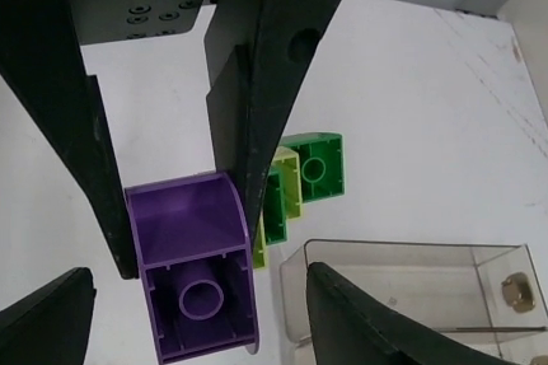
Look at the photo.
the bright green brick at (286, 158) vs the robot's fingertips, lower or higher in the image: higher
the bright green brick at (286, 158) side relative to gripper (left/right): right
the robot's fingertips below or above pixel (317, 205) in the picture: below
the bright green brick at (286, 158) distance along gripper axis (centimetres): 9
